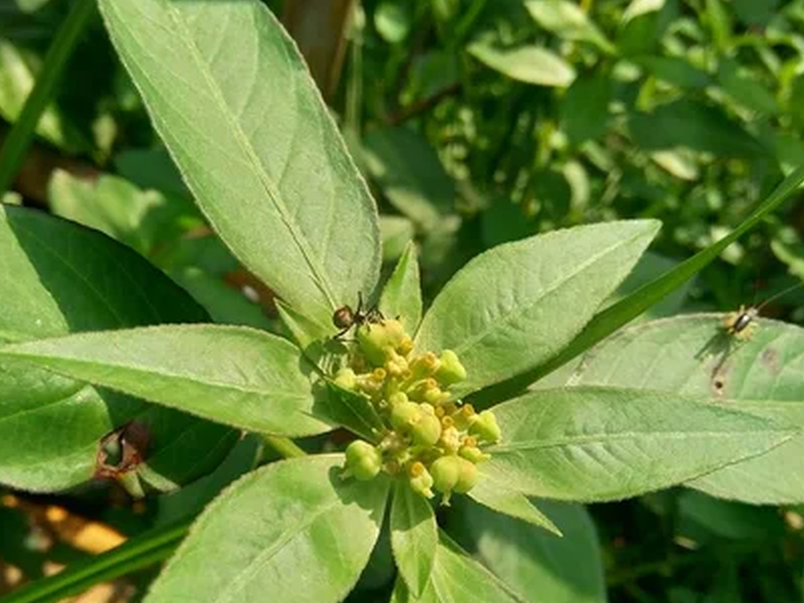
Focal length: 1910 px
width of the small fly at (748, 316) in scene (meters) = 0.003
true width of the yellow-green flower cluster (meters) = 0.020
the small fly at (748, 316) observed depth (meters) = 0.229
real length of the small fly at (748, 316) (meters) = 0.010
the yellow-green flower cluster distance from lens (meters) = 0.193
